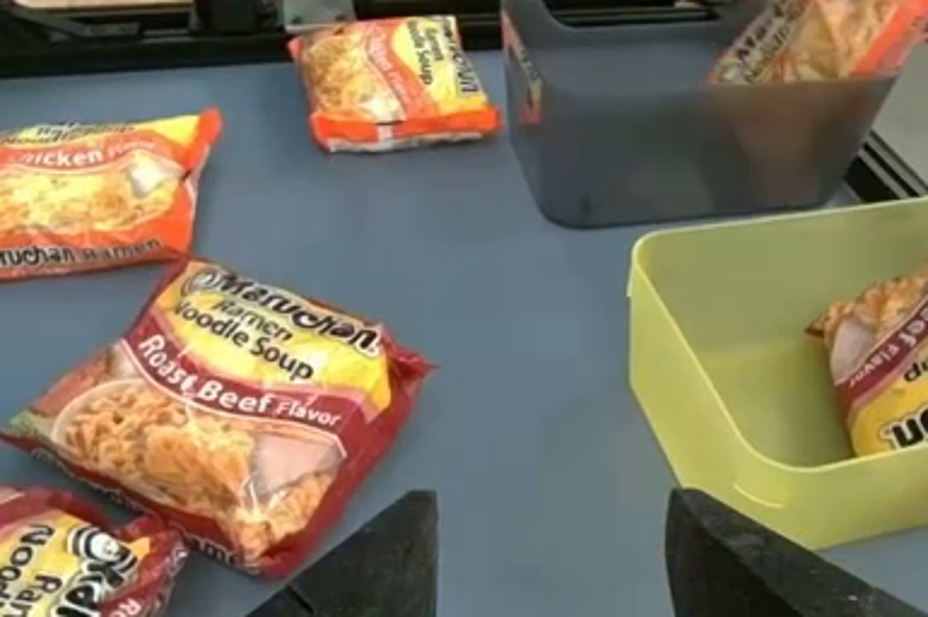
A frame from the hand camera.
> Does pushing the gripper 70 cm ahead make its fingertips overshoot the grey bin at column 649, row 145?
Yes.
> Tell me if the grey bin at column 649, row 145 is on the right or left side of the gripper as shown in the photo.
right
